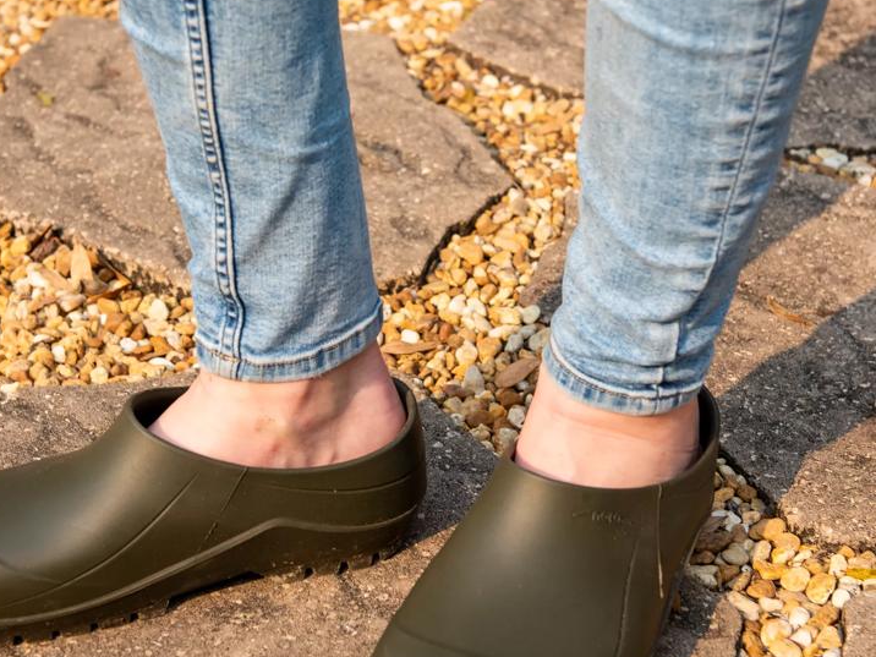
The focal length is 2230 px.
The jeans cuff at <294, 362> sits 111 cm from the camera.
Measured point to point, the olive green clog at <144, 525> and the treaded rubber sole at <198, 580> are 5 cm apart.
